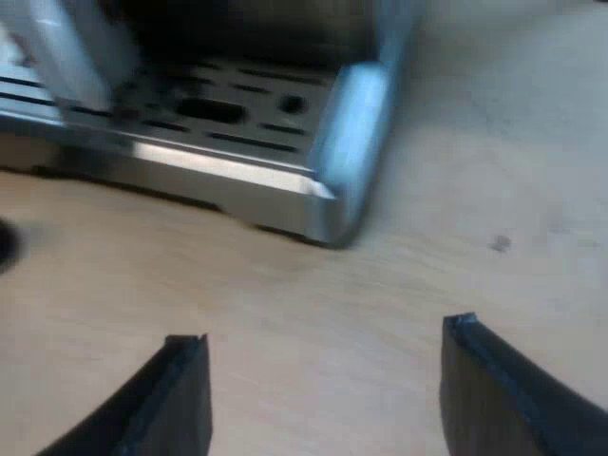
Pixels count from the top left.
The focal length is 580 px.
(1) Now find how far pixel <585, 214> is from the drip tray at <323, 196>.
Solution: It comes to 18.0 cm.
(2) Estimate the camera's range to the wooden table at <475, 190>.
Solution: Close to 41.3 cm.
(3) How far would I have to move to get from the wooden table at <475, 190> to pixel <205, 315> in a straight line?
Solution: Roughly 20.6 cm.
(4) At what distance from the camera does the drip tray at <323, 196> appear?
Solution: Around 35.7 cm.
